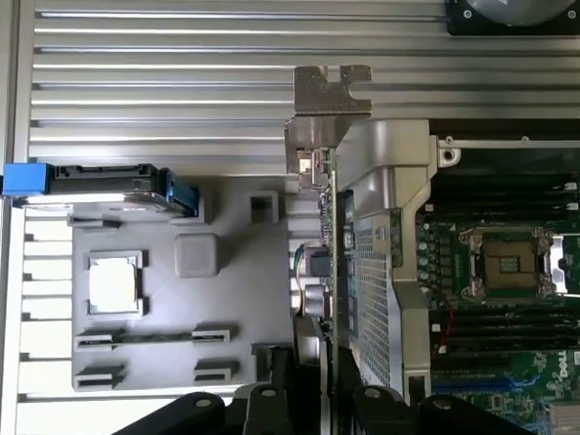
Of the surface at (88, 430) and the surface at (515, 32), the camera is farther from the surface at (515, 32).
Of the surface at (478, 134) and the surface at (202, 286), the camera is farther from the surface at (202, 286).
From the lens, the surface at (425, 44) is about 43 centimetres away.
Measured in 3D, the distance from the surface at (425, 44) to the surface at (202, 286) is 36 centimetres.
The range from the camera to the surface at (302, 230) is 41 centimetres.
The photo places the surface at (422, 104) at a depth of 43 centimetres.
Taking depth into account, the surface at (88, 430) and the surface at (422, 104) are 49 centimetres apart.
